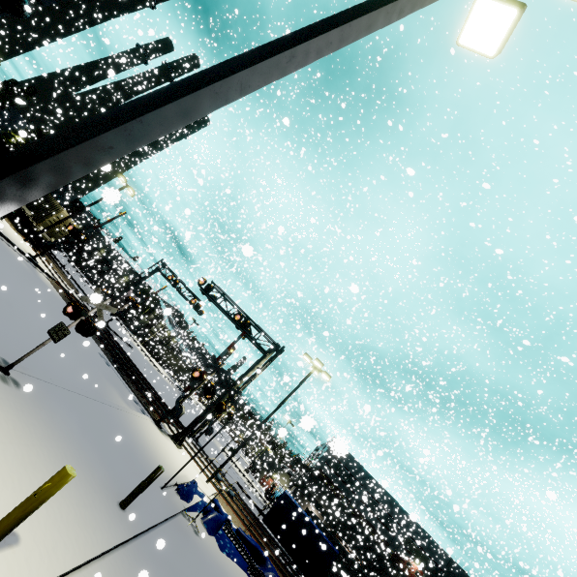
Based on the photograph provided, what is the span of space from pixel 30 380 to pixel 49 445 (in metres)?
2.44

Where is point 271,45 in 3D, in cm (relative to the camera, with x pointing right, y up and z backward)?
(-13, 177, -226)

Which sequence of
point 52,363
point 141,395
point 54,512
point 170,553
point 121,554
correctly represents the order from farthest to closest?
point 141,395, point 52,363, point 170,553, point 121,554, point 54,512

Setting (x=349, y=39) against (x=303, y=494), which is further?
(x=303, y=494)

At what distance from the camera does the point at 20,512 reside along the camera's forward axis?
389cm

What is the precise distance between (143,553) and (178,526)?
11.3ft

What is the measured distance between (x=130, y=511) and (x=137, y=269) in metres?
67.4

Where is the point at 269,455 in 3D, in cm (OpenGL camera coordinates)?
(-385, -3284, -6090)

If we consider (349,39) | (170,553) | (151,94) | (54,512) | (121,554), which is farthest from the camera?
(170,553)

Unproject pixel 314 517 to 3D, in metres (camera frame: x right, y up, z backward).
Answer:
(2.22, -20.36, -27.64)

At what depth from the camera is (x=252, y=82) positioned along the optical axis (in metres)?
2.20

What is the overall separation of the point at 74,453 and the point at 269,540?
64.2 feet

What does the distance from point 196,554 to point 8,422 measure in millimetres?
7346

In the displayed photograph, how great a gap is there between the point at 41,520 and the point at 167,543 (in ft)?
16.6

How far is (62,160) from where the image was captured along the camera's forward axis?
63.5 inches

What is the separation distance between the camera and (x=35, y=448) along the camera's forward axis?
6.17 meters

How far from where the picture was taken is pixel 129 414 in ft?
46.8

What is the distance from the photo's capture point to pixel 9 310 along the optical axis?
11.5 metres

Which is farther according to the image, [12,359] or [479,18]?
[12,359]

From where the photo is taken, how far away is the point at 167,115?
1.88 meters

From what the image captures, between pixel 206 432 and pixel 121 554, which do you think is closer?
pixel 121 554

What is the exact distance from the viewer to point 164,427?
19157mm

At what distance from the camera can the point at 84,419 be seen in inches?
370
